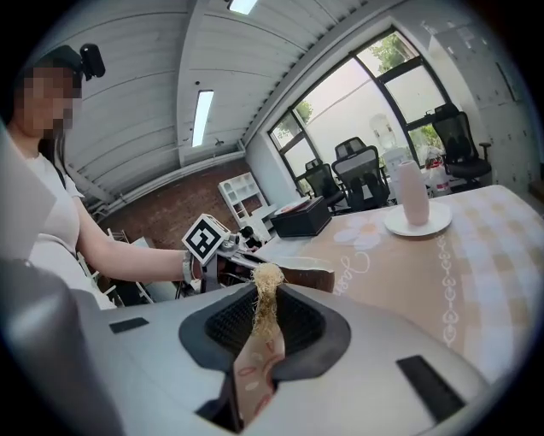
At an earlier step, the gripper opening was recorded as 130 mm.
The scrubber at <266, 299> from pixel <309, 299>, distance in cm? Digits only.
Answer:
4.0
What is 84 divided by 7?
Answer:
12
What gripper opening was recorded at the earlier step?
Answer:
130 mm
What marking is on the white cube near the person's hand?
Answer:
A black-and-white square code
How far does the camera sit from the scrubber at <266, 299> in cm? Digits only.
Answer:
9.6
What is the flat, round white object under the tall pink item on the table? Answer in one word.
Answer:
Plate
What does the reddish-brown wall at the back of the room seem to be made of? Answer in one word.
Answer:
Brick
